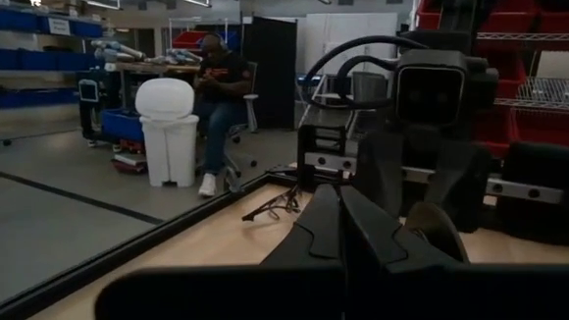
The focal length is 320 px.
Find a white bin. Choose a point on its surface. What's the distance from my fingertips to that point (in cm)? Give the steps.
Where the fingertips would meet: pixel (345, 201), depth ≈ 11.0 cm
White bin: pixel (169, 134), depth ≈ 256.8 cm
Forward = object depth - fingertip depth = 256.8 - 11.0 = 245.8 cm
Right of the fingertips ≈ -120.1 cm
Down from the fingertips ≈ -10.8 cm
Straight-line distance = √(forward² + right² + down²) = √(245.8² + (-120.1)² + (-10.8)²) = 273.8 cm
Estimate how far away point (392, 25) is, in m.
4.205
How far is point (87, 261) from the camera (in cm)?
37.9
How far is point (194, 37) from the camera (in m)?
4.506
